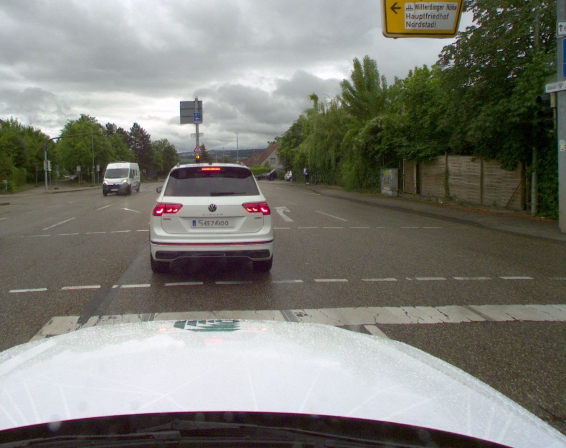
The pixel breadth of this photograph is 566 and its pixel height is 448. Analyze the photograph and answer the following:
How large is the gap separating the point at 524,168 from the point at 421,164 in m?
5.61

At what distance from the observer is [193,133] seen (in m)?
34.1

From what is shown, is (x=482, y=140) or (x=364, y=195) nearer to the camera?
(x=482, y=140)

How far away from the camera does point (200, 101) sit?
3376cm

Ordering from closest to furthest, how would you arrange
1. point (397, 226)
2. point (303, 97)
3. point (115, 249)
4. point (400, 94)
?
point (115, 249) → point (397, 226) → point (400, 94) → point (303, 97)

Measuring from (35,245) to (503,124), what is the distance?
14.2 m

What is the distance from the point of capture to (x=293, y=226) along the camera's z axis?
36.9 feet

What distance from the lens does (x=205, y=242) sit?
5281mm

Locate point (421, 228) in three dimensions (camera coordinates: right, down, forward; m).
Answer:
(3.39, 0.04, 11.41)

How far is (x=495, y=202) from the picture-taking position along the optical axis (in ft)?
51.6

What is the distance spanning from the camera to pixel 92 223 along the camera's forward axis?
1160cm

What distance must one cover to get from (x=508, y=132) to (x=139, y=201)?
16302mm

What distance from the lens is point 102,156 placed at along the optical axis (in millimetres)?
60846

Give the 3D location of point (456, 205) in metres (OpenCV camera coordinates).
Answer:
(6.34, -0.80, 16.98)

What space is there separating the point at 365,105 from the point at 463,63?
31.3 ft

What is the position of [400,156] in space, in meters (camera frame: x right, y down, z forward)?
(5.62, -3.41, 21.47)

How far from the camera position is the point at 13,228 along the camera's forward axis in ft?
35.6

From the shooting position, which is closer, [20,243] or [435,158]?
[20,243]

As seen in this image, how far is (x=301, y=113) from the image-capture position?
4056 centimetres

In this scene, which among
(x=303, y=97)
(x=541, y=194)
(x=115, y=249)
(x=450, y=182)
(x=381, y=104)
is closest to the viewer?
(x=115, y=249)

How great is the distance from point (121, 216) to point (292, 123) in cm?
3714

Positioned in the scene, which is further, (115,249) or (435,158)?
(435,158)

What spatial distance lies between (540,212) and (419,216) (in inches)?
123
